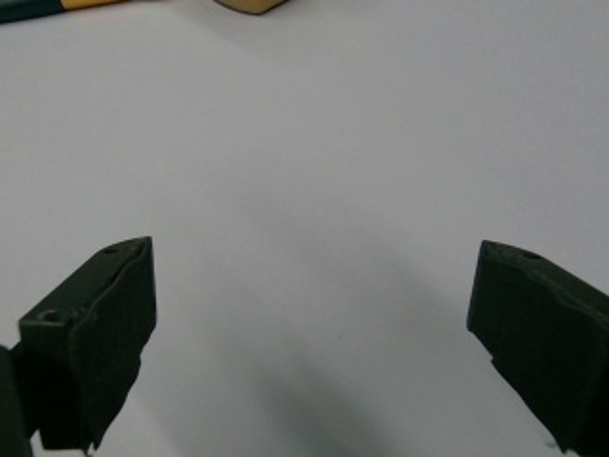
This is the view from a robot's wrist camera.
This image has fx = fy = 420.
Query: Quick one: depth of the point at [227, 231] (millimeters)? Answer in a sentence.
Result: The camera is separated from the point at [227, 231] by 181 millimeters.
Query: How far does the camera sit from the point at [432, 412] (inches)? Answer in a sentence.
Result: Relative to the camera, the point at [432, 412] sits at a depth of 5.7 inches.
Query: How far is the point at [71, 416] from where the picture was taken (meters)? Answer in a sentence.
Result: The camera sees the point at [71, 416] at a depth of 0.063 meters.
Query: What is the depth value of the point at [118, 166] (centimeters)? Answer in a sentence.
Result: Seen from the camera, the point at [118, 166] lies at a depth of 19.9 centimeters.
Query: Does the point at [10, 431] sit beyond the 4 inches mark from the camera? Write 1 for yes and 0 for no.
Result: 0
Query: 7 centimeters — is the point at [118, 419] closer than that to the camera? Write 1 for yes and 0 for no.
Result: 0
